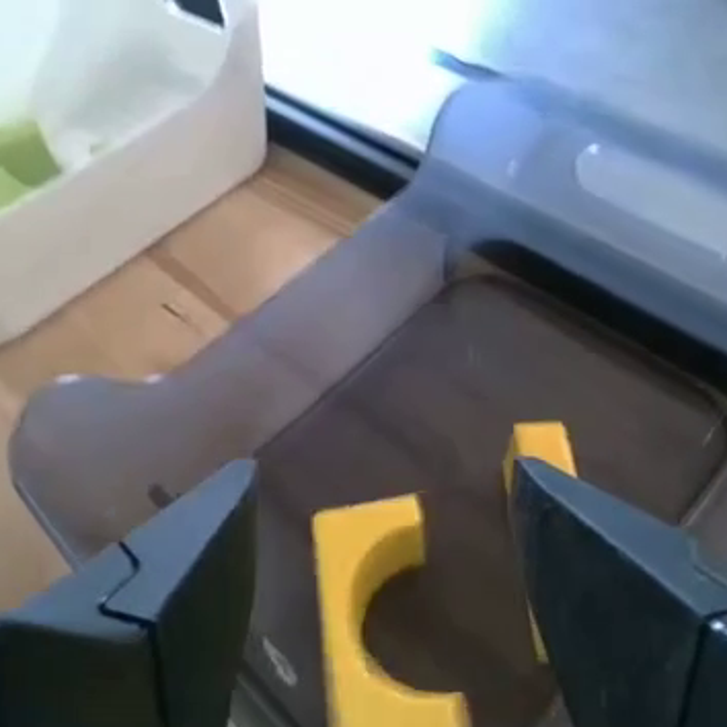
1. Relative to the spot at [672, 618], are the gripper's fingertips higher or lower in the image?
Higher
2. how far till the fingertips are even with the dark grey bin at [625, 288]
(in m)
Approx. 0.141 m
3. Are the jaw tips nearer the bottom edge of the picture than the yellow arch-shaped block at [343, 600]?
No
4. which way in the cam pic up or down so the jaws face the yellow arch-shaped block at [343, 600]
Down
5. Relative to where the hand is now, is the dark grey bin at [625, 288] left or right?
Right
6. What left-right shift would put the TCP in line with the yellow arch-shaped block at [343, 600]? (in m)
0.007 m to the left
